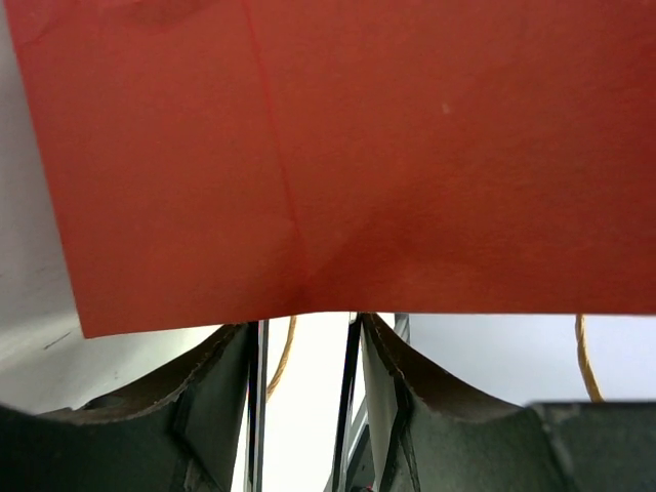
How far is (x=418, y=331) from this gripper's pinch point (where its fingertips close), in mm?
519

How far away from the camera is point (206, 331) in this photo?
20.3 cm

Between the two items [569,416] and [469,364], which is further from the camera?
[469,364]

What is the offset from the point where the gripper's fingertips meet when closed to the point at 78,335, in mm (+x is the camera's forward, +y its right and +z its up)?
(-8, -83, -6)

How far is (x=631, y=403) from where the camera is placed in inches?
1.35

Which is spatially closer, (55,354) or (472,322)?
(55,354)

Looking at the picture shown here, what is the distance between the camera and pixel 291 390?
292 millimetres

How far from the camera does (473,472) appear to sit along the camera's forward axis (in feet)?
0.153

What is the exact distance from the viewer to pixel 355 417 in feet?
1.409

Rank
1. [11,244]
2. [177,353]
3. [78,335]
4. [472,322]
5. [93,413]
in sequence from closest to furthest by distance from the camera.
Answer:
[93,413] → [11,244] → [78,335] → [177,353] → [472,322]

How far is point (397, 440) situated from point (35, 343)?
121mm

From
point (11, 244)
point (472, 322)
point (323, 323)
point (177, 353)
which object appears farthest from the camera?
point (472, 322)

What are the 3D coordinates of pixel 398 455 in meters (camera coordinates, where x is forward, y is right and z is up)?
(0.073, 0.012, -0.038)

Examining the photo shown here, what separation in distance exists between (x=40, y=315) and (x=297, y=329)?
18.5 cm

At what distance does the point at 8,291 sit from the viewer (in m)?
0.120

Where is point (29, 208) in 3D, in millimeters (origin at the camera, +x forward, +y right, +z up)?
(124, -96, 13)

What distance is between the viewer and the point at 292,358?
291mm

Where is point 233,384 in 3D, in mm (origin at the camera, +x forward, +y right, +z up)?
(103, -26, -35)

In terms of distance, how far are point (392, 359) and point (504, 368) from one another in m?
0.580

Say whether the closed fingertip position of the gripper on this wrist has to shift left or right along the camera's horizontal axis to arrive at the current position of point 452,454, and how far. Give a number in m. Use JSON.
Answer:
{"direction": "right", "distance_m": 0.023}

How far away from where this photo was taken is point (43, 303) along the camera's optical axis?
0.129m

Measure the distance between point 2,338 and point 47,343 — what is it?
14 millimetres

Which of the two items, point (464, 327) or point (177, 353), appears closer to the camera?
point (177, 353)

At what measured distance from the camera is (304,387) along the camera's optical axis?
0.313 meters

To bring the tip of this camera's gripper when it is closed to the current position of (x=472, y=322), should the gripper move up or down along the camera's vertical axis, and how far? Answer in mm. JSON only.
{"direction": "down", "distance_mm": 84}

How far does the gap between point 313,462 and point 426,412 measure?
318 mm

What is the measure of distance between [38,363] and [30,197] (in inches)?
2.11
